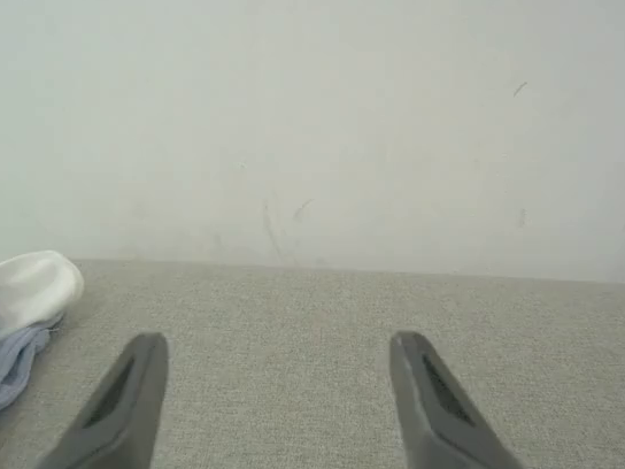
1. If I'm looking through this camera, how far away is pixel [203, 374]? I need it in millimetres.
328 millimetres
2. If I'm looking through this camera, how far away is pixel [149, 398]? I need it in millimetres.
87 millimetres
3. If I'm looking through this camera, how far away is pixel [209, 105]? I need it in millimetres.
558 millimetres
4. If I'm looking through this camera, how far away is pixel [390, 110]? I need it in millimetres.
546 millimetres
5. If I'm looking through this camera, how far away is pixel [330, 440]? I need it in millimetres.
277 millimetres
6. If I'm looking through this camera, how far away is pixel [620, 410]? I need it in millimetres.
298 millimetres
